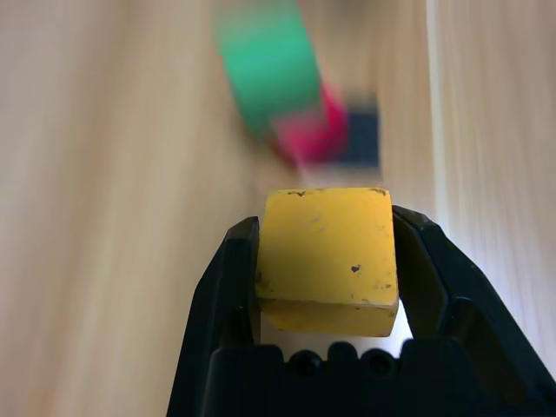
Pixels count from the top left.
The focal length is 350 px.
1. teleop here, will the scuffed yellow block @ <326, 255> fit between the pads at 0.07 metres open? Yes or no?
Yes.
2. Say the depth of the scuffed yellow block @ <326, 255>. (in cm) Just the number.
10.0
